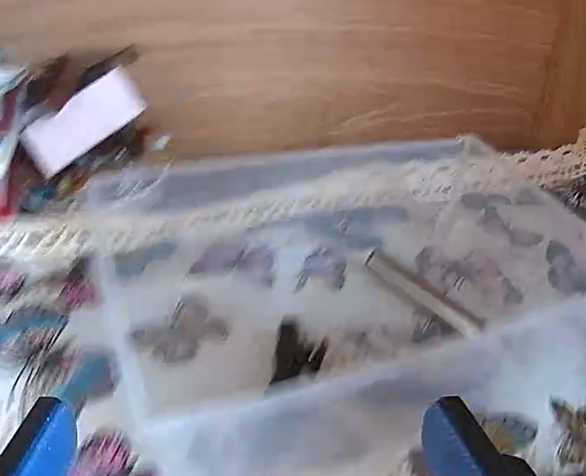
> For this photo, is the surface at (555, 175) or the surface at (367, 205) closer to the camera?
surface at (367, 205)
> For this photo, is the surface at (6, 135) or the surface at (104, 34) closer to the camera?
surface at (6, 135)
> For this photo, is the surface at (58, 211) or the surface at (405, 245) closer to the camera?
surface at (58, 211)
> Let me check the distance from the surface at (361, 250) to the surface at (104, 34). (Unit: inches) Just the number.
9.3
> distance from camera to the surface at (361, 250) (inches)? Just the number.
13.8
